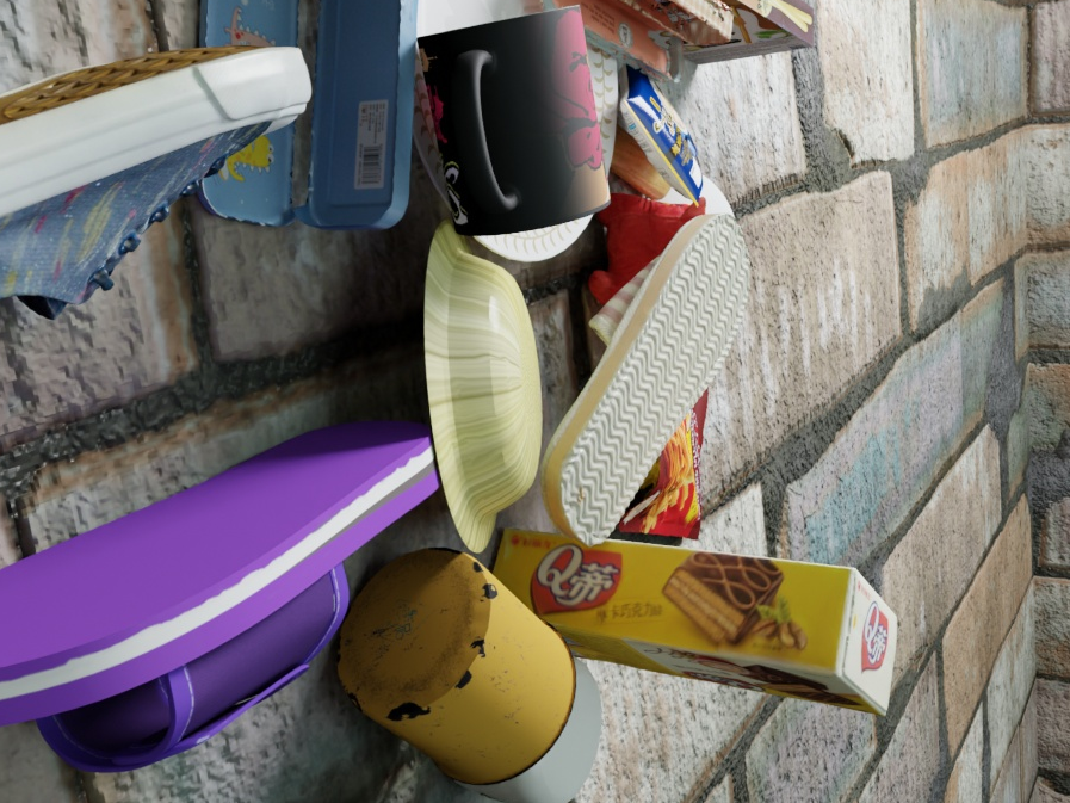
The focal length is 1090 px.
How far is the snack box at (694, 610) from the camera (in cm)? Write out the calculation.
Edge pixels: (493, 572), (895, 645)
Actual span parallel to the image plane ≈ 25.2 cm
Span in the image = √((895 − 493)² + (645 − 572)²) = 409 px
Depth = focal length × actual span ÷ span in the image = 1090 × 25.2 ÷ 409 = 67.2 cm
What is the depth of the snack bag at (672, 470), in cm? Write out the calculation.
Edge pixels: (704, 391), (695, 538)
Actual span parallel to the image plane ≈ 11.6 cm
Span in the image = √((704 − 695)² + (538 − 391)²) = 147 px
Depth = focal length × actual span ÷ span in the image = 1090 × 11.6 ÷ 147 = 86.0 cm
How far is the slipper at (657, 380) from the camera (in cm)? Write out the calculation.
Edge pixels: (739, 226), (555, 524)
Actual span parallel to the image plane ≈ 22.8 cm
Span in the image = √((739 − 555)² + (524 − 226)²) = 350 px
Depth = focal length × actual span ÷ span in the image = 1090 × 22.8 ÷ 350 = 71.0 cm
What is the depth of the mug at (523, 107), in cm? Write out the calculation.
Edge pixels: (497, 21), (538, 230)
Actual span parallel to the image plane ≈ 10.4 cm
Span in the image = √((538 − 497)² + (230 − 21)²) = 213 px
Depth = focal length × actual span ÷ span in the image = 1090 × 10.4 ÷ 213 = 53.2 cm
